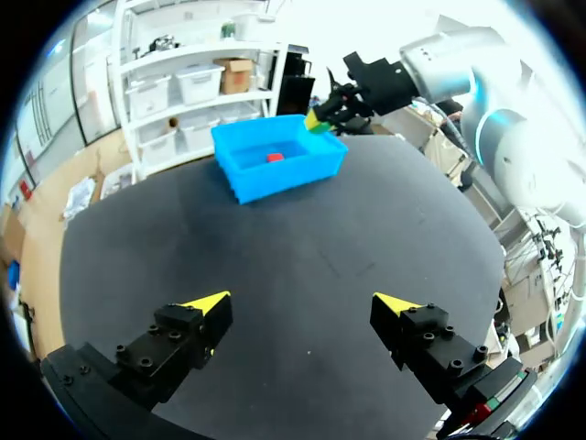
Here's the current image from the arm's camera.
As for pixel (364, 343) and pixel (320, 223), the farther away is pixel (320, 223).
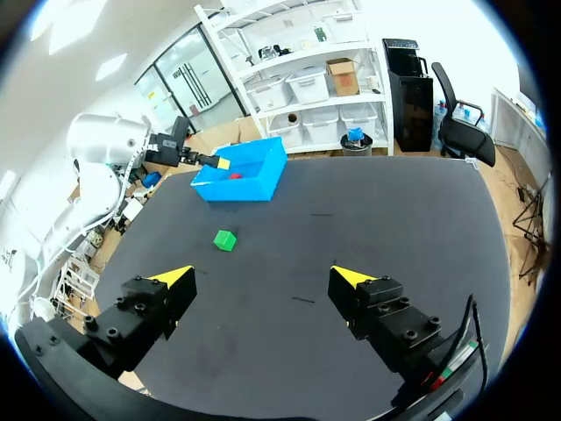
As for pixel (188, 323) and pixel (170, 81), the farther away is pixel (170, 81).
